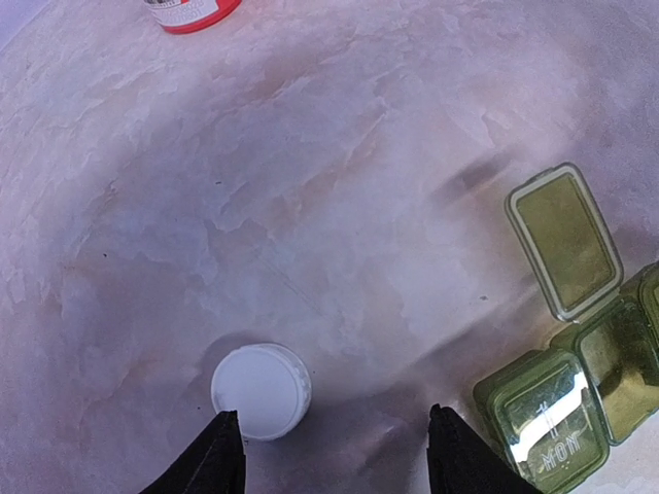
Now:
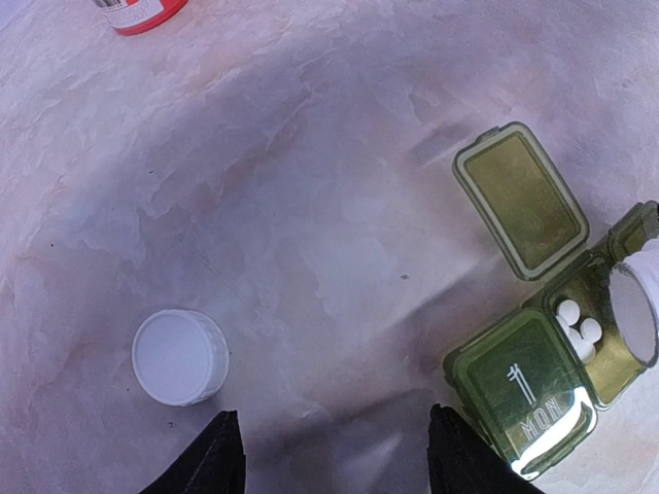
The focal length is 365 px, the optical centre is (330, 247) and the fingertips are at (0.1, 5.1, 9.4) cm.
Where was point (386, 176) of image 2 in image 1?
[465, 199]
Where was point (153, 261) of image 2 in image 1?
[227, 278]
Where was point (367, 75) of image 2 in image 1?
[440, 93]
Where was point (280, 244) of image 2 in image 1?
[364, 264]
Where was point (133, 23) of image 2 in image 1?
[185, 21]
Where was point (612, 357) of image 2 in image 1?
[627, 393]
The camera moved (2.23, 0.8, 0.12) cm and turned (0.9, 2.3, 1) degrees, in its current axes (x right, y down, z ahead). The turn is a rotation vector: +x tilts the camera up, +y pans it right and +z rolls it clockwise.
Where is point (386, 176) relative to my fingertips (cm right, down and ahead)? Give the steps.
Match in image 1: (465, 199)
Lens distortion: too large to triangulate
Depth by eye ≈ 11.8 cm
Right of the camera = (x - centre x) * depth / focal length = (386 - 330) * 11.8 / 365 = 1.8 cm
Down from the camera = (y - centre y) * depth / focal length = (176 - 247) * 11.8 / 365 = -2.3 cm
Offset = (right, down, depth) - fingertips = (1.8, -2.3, 11.8) - (0.1, 5.1, 9.4) = (1.7, -7.4, 2.4) cm
Between the fingers? no
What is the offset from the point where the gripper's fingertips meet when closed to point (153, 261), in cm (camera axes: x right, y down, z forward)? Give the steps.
Match in image 1: (227, 278)
Lens distortion: too large to triangulate
Depth by eye ≈ 11.8 cm
Right of the camera ≈ -6.2 cm
Down from the camera ≈ 0.5 cm
Offset = (right, down, depth) - fingertips = (-6.2, 0.5, 11.8) - (0.1, 5.1, 9.4) = (-6.3, -4.6, 2.4) cm
Between the fingers? no
